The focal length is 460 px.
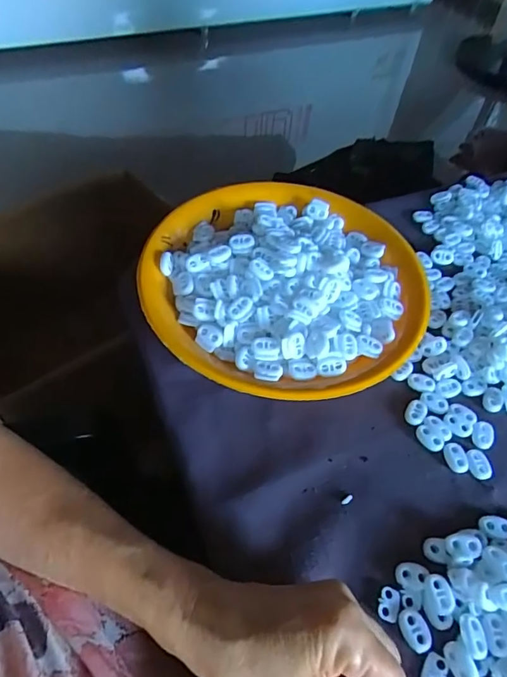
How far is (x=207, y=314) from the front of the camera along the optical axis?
1.212 ft

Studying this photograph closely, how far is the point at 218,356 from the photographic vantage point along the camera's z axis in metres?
0.359

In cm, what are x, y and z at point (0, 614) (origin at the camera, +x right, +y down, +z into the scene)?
(-12.2, 13.2, 22.3)

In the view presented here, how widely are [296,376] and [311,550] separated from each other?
0.119 metres

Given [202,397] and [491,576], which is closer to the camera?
[491,576]

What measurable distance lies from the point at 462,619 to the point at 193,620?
0.165 meters

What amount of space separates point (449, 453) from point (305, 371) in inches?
4.90

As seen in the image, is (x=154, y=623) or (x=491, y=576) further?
(x=491, y=576)

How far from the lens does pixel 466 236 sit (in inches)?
19.63

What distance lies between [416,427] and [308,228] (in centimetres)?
20.9

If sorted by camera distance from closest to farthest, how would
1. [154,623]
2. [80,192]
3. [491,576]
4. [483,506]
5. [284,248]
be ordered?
1. [154,623]
2. [491,576]
3. [483,506]
4. [284,248]
5. [80,192]

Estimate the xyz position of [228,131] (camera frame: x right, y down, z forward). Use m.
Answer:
(-0.137, -1.132, 2.548)

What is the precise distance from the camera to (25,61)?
1.931 metres

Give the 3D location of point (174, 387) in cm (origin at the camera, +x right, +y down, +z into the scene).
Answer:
(-6.2, 3.9, 36.7)

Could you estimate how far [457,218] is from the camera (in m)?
0.514

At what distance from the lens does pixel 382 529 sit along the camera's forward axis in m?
0.315

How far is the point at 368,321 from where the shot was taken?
385 millimetres

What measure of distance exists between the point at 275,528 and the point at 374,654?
0.103 m

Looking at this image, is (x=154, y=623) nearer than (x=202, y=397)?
Yes

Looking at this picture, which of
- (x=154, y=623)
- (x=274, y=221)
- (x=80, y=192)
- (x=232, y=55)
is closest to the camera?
(x=154, y=623)

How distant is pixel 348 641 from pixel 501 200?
19.49 inches

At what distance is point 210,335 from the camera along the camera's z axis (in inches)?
14.23

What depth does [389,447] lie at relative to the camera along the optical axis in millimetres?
353
